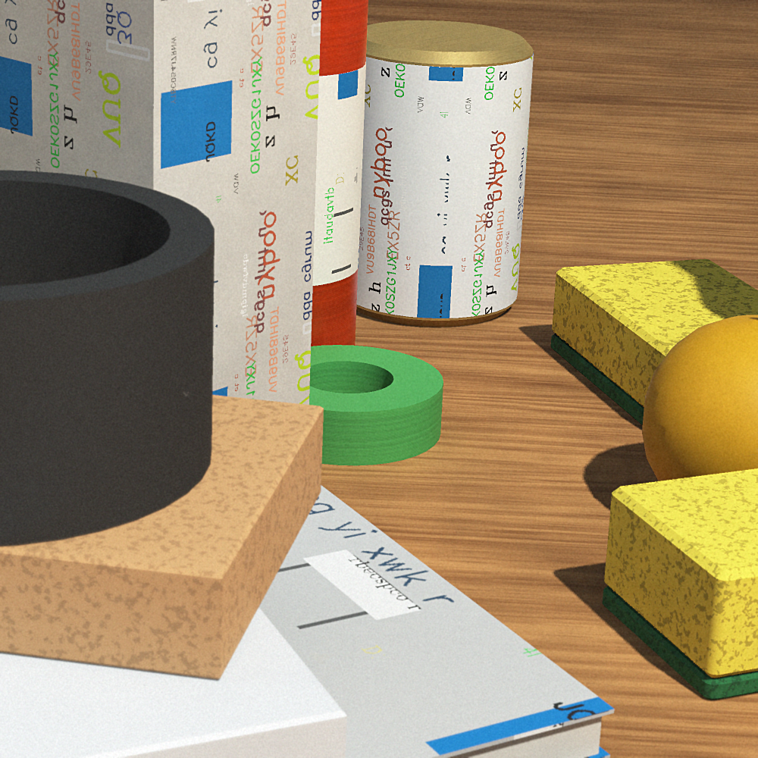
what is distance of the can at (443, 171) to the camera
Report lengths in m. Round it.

0.78 metres

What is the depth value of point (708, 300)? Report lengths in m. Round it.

0.74 metres

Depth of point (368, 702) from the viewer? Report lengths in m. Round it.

0.43 metres

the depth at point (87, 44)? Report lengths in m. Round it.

0.55 metres

